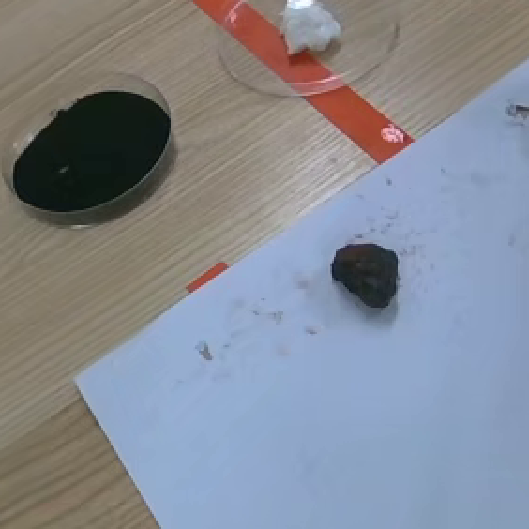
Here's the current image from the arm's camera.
To fit around the dark stone at (x=364, y=269), the fingers should spread 2.4 cm.
